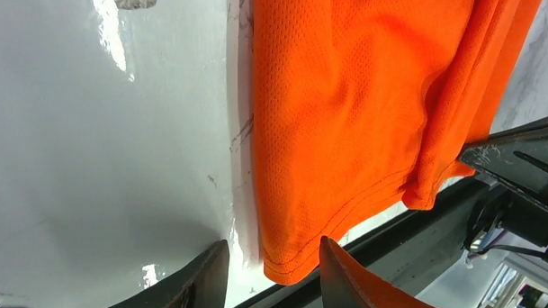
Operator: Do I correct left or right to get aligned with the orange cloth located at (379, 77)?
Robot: Right.
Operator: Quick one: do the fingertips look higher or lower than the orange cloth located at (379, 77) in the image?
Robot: Lower.
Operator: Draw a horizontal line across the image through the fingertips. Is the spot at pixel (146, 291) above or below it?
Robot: Below.
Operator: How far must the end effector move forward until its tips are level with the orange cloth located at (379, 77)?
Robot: Approx. 5.1 centimeters.
